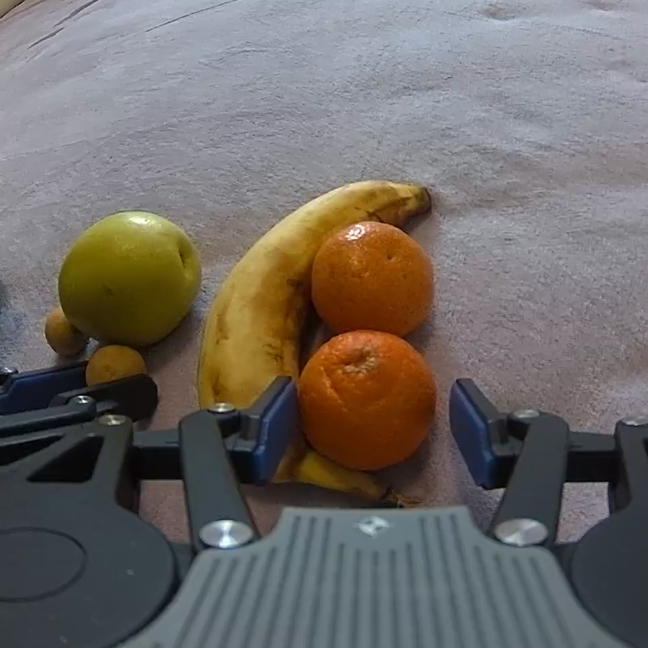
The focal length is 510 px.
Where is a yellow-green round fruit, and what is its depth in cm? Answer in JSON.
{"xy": [131, 274], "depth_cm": 19.3}
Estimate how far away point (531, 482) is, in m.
0.072
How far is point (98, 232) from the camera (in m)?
0.200
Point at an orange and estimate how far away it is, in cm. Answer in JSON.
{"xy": [365, 388], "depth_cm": 15.1}
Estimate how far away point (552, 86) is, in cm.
30.2
